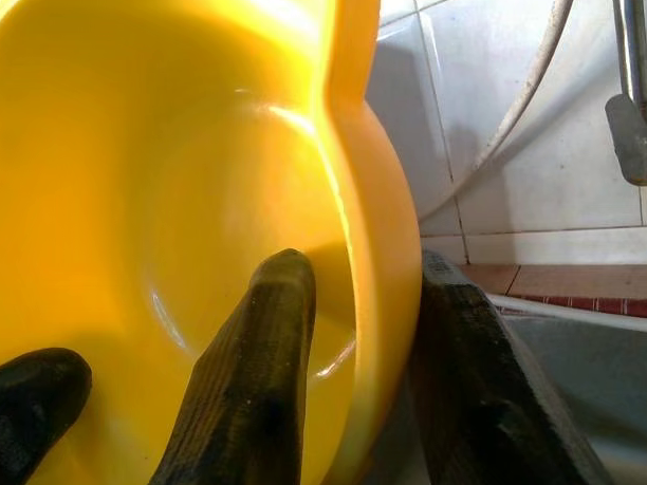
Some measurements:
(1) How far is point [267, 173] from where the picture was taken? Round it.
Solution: 12 centimetres.
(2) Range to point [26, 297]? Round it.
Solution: 13 centimetres.
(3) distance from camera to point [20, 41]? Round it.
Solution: 9 centimetres.
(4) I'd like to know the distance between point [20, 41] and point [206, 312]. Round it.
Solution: 8 centimetres.
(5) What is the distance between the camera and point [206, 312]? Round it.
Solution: 13 centimetres.
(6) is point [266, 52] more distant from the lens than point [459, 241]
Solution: No.
